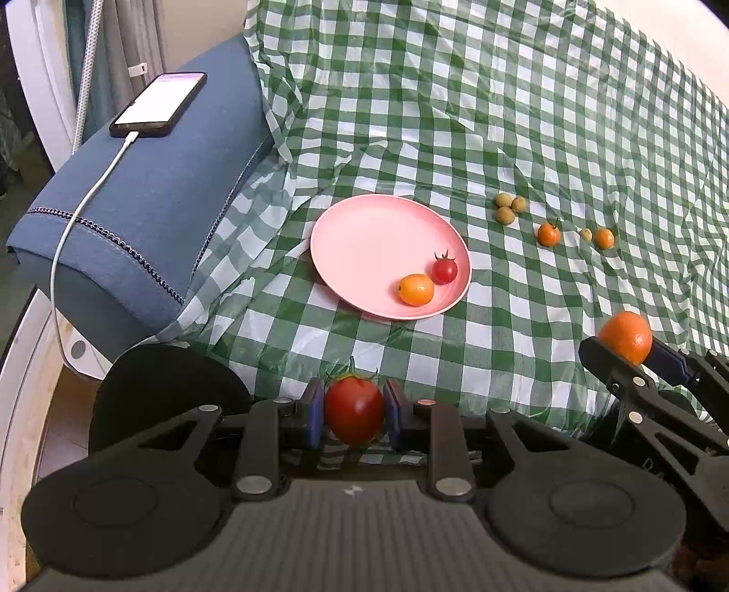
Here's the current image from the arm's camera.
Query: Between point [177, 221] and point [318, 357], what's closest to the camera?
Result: point [177, 221]
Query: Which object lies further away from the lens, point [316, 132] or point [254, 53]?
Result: point [316, 132]
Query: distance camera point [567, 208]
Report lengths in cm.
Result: 53.7 cm
